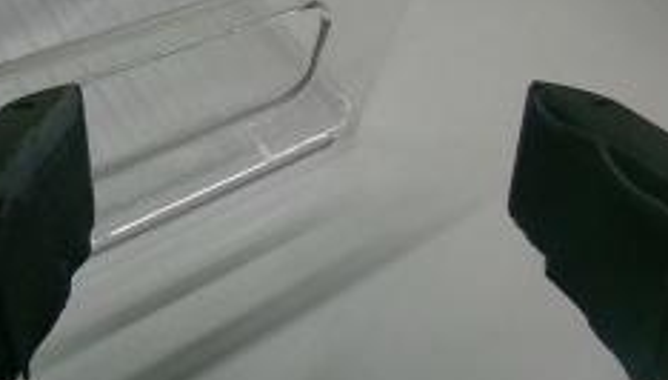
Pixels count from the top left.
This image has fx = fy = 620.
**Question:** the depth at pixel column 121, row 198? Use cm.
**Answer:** 17.2 cm

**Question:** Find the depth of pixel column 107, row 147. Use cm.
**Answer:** 18.0 cm

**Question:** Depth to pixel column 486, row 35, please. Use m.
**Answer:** 0.250 m

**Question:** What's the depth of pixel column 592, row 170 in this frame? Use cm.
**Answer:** 8.7 cm

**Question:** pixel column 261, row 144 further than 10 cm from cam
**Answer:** Yes

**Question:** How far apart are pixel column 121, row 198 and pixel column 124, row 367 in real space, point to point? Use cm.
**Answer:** 4.8 cm

